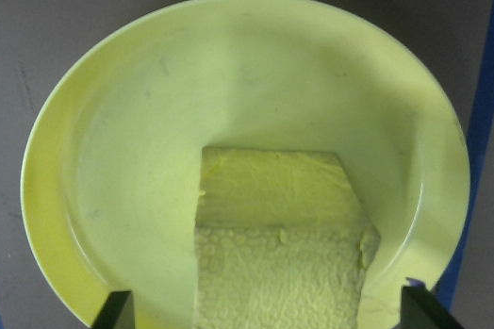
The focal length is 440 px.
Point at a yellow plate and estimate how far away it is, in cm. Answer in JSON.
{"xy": [163, 118], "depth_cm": 18.2}
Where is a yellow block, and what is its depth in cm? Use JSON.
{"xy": [277, 287], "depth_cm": 14.1}
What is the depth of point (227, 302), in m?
0.143
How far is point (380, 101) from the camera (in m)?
0.179
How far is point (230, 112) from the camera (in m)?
0.182
